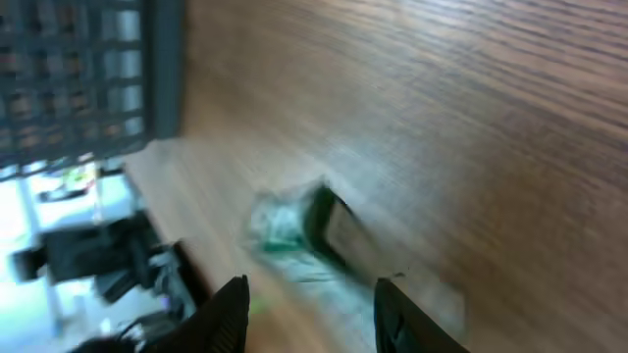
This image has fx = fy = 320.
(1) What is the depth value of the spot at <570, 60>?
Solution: 10.8 cm from the camera.
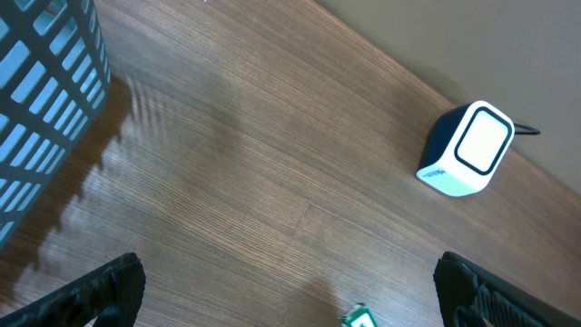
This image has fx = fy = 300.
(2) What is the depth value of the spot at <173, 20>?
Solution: 37.9 cm from the camera.
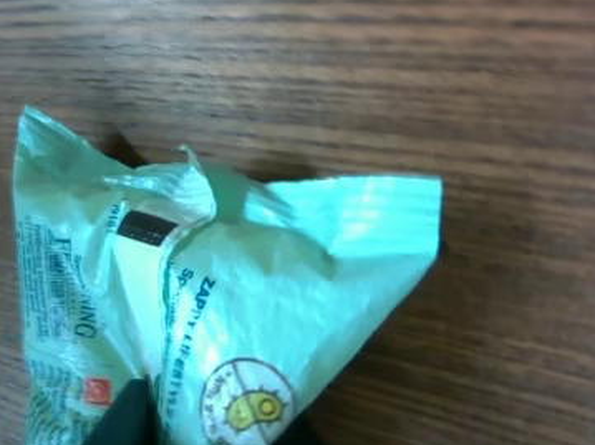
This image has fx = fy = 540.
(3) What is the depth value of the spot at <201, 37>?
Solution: 10.3 cm from the camera.
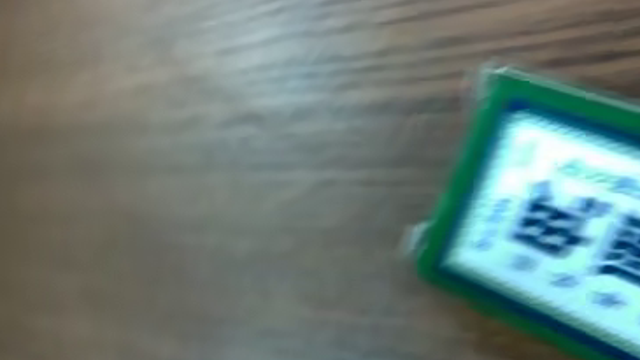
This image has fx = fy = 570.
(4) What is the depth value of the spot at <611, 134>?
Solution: 7.7 cm from the camera.
